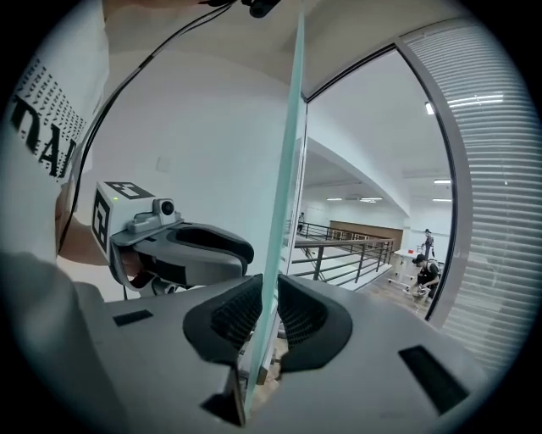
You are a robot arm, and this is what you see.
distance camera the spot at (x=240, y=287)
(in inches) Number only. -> 3.3
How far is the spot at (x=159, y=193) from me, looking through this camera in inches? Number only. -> 19.9
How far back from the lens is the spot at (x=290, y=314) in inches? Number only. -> 3.3
